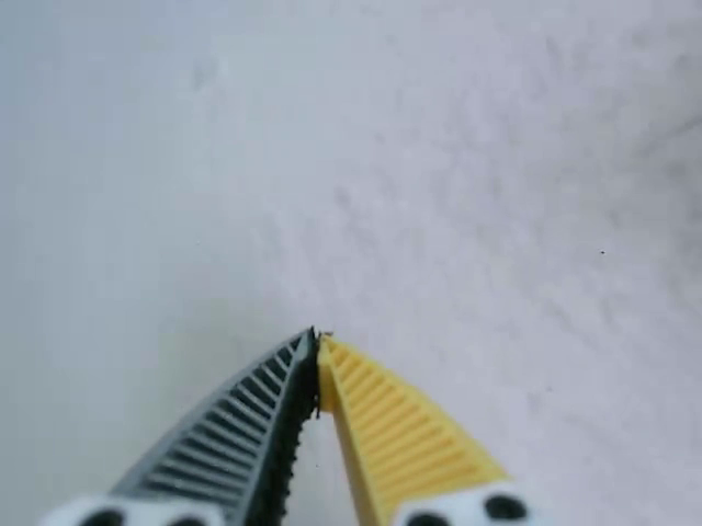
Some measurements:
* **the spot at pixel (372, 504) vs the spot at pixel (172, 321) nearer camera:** The spot at pixel (372, 504).
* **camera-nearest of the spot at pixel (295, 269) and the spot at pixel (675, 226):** The spot at pixel (675, 226).
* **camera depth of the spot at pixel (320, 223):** 10 inches.
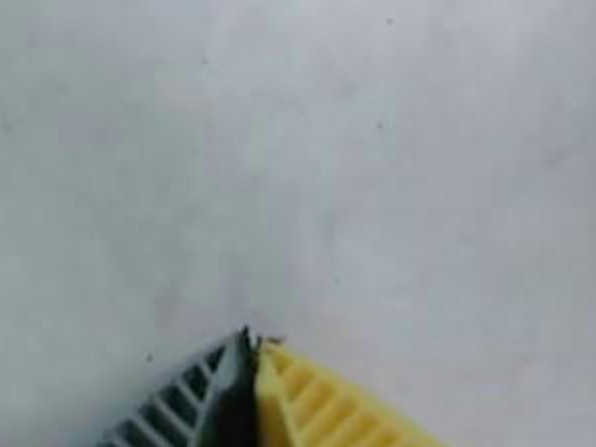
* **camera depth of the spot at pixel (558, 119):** 5 inches.
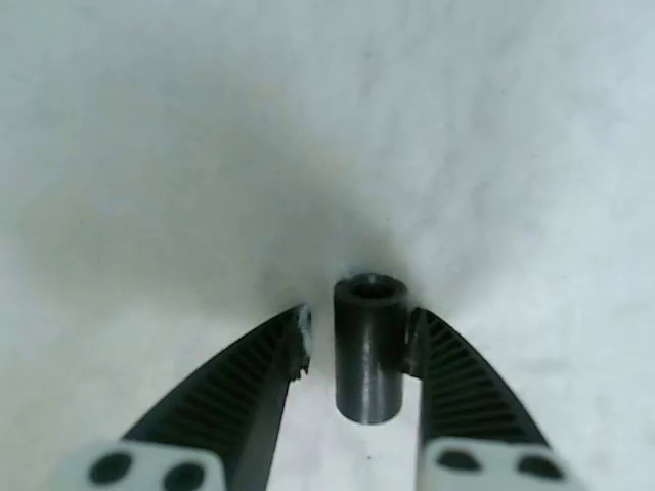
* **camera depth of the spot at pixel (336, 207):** 5 inches.
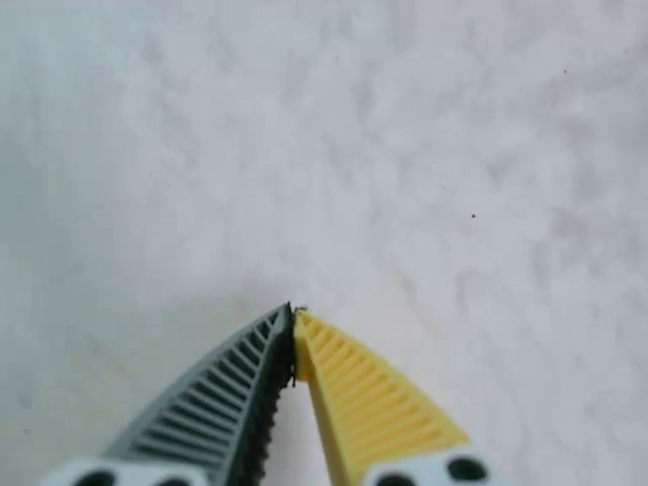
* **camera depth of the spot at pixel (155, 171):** 6 inches.
